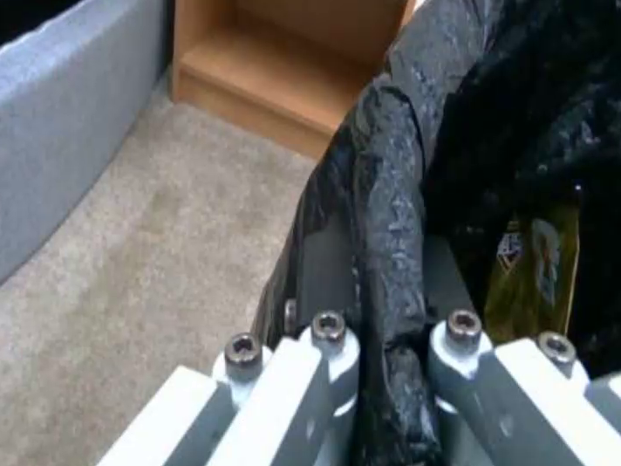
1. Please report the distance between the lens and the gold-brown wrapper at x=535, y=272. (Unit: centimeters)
21.0
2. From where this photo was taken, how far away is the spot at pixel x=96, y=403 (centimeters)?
46.3
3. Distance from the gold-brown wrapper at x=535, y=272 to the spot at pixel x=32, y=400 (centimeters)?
47.8
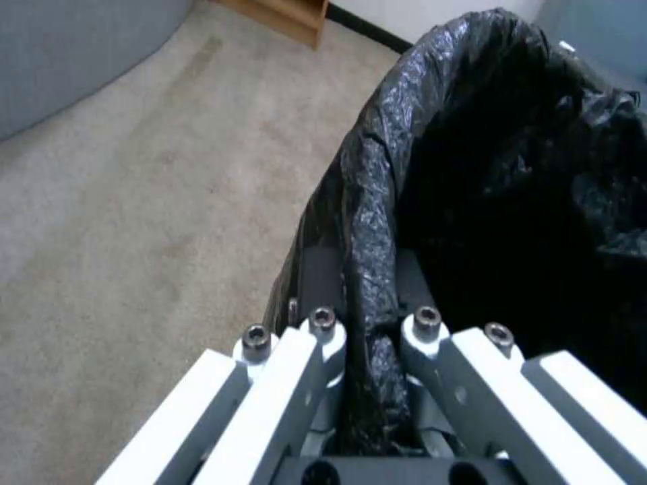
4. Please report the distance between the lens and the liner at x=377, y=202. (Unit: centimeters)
10.7
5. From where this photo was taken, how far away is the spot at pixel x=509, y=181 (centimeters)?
20.1
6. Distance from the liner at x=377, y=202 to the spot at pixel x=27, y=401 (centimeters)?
47.2
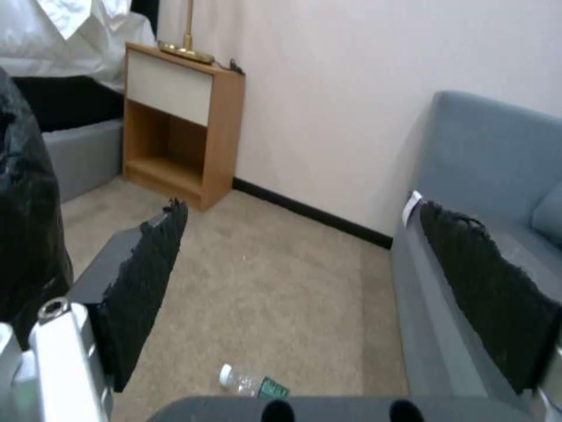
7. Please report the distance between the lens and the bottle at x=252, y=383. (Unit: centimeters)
62.0
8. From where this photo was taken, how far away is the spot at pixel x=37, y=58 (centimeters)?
85.4
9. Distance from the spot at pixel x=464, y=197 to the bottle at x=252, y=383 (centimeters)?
94.5
